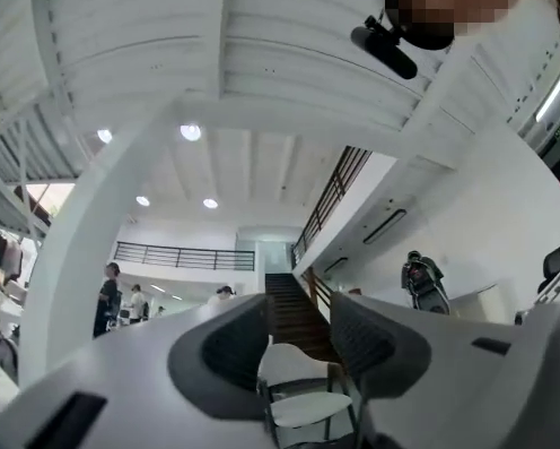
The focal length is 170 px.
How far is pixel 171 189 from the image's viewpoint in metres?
6.230

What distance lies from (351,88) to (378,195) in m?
1.476

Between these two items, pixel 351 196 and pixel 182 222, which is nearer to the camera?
pixel 351 196

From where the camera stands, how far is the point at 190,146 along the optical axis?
507.2 centimetres

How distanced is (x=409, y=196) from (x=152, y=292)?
851.9 cm

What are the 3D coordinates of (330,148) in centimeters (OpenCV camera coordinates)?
(175.1, -267.9, 549.9)

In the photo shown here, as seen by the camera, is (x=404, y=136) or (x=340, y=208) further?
(x=340, y=208)

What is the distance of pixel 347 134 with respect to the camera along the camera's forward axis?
137.7 cm

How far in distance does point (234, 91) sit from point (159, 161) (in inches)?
219.19

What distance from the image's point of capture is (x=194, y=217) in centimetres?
693.0

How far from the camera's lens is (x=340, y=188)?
322.0 centimetres

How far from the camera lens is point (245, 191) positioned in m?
7.252

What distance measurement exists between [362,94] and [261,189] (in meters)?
6.236

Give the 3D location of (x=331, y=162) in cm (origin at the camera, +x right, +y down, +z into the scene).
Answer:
(188.6, -230.5, 586.7)

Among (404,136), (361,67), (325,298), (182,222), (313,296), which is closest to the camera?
(361,67)

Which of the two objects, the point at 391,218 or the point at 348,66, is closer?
the point at 348,66

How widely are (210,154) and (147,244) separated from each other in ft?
13.841

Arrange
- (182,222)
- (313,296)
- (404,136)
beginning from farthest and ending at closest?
(182,222) → (313,296) → (404,136)

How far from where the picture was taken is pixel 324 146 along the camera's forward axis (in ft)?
17.763

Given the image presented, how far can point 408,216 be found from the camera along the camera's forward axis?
270.0cm

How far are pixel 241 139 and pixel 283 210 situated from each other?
149.78 inches

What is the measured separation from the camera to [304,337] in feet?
9.561

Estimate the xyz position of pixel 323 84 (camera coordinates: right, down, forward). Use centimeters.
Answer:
(35.8, -122.8, 118.5)
